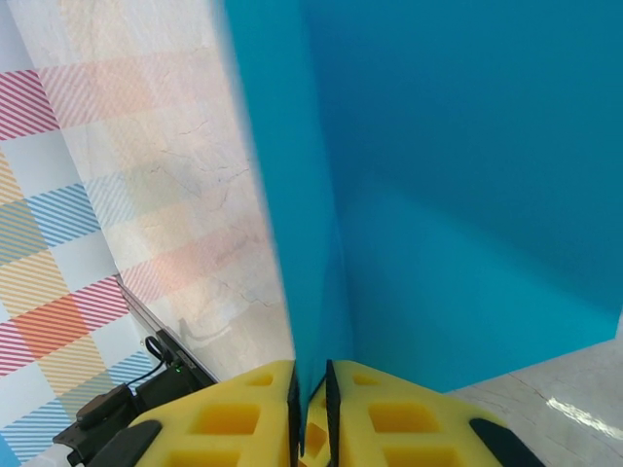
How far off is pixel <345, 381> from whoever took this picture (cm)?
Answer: 7.6 cm.
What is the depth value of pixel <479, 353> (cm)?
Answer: 12.6 cm.
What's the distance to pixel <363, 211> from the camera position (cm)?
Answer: 14.0 cm.
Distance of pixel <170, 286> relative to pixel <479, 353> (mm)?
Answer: 345 mm.
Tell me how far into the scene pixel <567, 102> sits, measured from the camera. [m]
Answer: 0.082 m.
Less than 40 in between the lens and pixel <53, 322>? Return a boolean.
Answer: True
